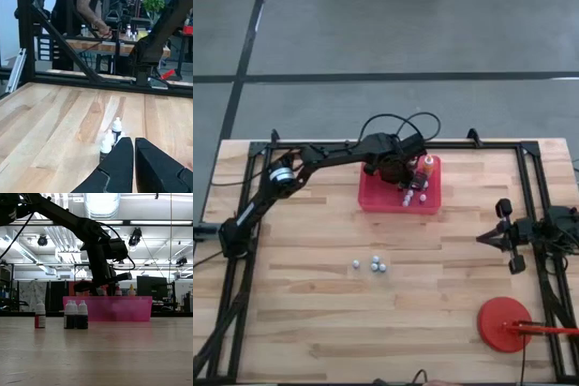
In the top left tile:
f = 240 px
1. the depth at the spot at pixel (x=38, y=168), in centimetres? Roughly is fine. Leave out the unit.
38
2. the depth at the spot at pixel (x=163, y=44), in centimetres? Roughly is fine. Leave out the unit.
66
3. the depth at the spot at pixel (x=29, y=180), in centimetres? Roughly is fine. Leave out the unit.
35
